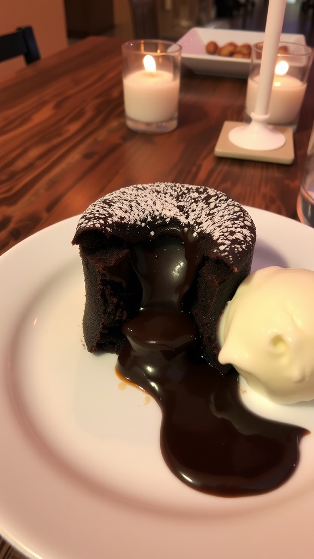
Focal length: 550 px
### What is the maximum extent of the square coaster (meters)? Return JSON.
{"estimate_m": 0.081}

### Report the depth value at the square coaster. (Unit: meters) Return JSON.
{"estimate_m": 0.570}

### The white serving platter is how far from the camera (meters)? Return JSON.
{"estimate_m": 0.721}

